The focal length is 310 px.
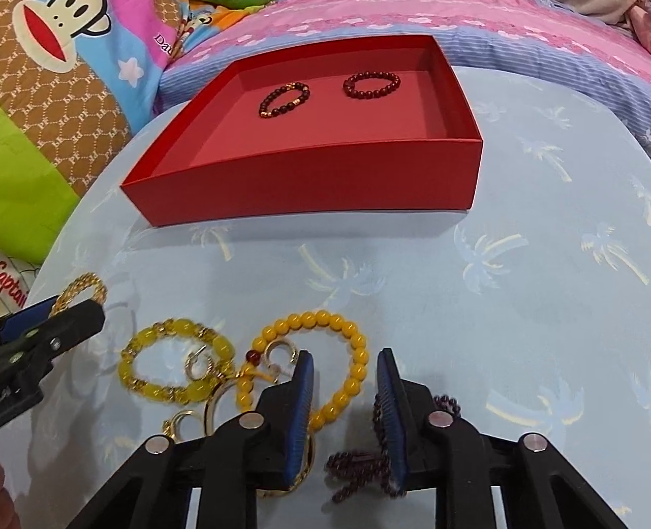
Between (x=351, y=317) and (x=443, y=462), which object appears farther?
(x=351, y=317)

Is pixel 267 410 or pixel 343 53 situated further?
pixel 343 53

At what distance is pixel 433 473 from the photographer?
0.192 ft

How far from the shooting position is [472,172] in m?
0.15

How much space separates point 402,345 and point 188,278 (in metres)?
0.14

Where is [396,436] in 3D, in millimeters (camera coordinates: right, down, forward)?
(18, 45, 72)

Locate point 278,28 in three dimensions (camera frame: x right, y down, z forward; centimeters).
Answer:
(-9.0, -41.7, 43.8)

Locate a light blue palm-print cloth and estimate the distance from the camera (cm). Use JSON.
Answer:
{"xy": [548, 297], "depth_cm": 13.3}

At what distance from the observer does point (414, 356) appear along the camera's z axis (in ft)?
0.44

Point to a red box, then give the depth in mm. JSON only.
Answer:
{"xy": [314, 185], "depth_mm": 178}

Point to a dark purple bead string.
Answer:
[360, 470]

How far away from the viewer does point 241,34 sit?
0.48 m

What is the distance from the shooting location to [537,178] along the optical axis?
0.587 feet

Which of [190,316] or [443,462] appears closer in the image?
[443,462]

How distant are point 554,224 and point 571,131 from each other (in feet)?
0.45

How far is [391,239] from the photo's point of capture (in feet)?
0.57

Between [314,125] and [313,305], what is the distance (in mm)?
178

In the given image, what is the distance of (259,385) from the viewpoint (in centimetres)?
14.2

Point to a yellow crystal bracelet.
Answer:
(141,348)

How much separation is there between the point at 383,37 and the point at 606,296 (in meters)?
0.32

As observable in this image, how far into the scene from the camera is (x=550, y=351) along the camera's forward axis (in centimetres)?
11.8

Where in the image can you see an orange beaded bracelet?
(354, 348)
